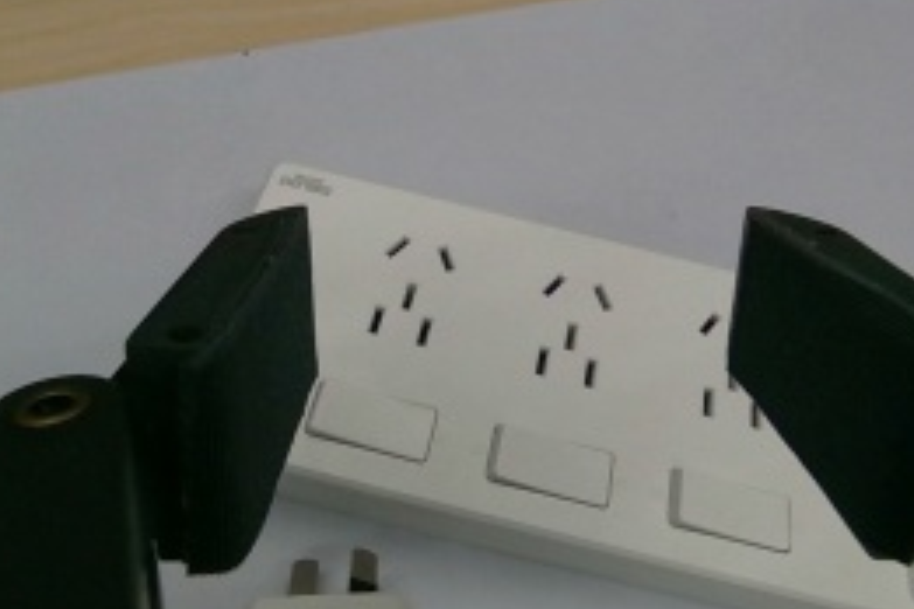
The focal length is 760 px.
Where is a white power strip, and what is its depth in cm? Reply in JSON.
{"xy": [530, 421], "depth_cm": 18.8}
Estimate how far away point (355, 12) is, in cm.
32.9
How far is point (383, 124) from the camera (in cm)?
26.8
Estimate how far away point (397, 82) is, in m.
0.280
